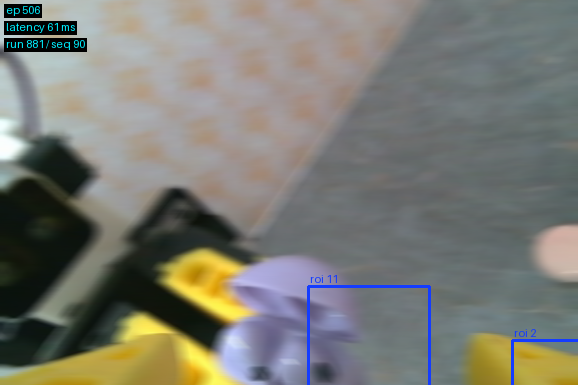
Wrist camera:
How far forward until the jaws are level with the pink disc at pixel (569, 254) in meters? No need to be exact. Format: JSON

{"value_m": 0.20}

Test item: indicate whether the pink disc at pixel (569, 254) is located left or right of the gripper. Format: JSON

{"value": "right"}

